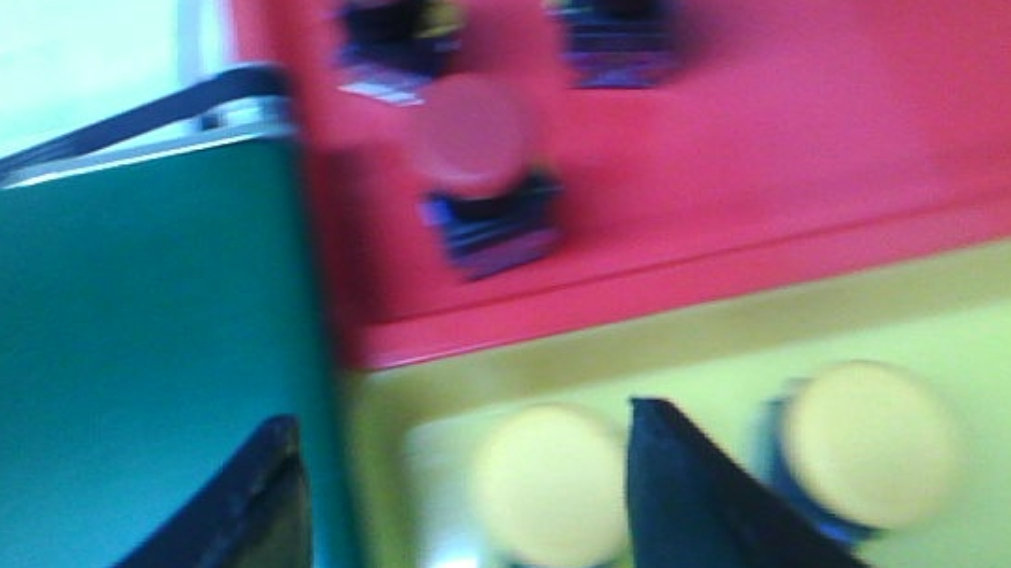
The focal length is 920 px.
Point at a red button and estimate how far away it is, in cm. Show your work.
Pixel: (471, 146)
Endpoints: (410, 137), (535, 137)
Apparent size = 535 - 410 = 125 px
Real size ≈ 3.4 cm
Depth = focal length * real size / apparent size = 920 * 3.4 / 125 = 25.0 cm
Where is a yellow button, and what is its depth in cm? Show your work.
Pixel: (869, 440)
Endpoints: (818, 499), (929, 388)
Apparent size = sqrt((929 - 818)^2 + (499 - 388)^2) = 157 px
Real size ≈ 3.7 cm
Depth = focal length * real size / apparent size = 920 * 3.7 / 157 = 21.7 cm
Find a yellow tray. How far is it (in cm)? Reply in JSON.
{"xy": [967, 318], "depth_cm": 30.0}
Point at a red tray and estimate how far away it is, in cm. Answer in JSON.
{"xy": [858, 118], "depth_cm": 32.8}
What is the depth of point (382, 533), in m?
0.278
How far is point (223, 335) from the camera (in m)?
0.243
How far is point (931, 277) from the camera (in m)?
0.289
